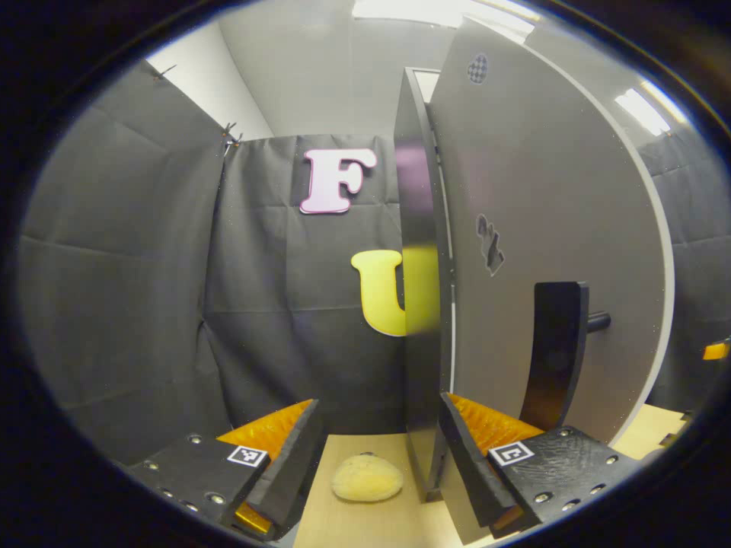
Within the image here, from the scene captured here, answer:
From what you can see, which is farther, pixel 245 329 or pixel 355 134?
pixel 355 134

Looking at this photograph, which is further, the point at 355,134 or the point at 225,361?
the point at 355,134

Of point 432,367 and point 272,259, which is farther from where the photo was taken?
point 272,259

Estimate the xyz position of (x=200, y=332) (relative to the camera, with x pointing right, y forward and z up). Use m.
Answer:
(-0.547, 0.651, -0.218)

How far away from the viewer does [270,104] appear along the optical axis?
1570 mm

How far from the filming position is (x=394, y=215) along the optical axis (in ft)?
2.839

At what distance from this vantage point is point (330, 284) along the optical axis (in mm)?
804

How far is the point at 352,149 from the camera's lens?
878 mm

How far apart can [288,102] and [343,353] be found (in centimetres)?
230.4

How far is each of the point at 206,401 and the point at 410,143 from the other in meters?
0.971

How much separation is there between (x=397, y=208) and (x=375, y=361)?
24.58 inches

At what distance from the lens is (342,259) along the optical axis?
0.824 metres

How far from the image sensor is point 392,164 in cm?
89.3

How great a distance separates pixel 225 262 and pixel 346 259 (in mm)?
431

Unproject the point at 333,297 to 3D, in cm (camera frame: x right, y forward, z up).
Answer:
(-10.5, 79.9, -8.7)

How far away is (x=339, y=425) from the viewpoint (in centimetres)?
74.6

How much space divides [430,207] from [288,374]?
0.735 metres

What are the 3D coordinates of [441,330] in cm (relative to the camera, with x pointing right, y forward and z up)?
(9.8, 29.8, -8.4)

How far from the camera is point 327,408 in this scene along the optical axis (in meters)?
0.745

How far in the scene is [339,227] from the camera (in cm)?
84.0

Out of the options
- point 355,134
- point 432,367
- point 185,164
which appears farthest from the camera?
point 355,134

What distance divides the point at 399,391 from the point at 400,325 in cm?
28.4

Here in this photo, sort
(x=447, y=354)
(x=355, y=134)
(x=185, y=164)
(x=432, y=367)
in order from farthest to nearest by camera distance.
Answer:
(x=355, y=134) > (x=185, y=164) > (x=432, y=367) > (x=447, y=354)
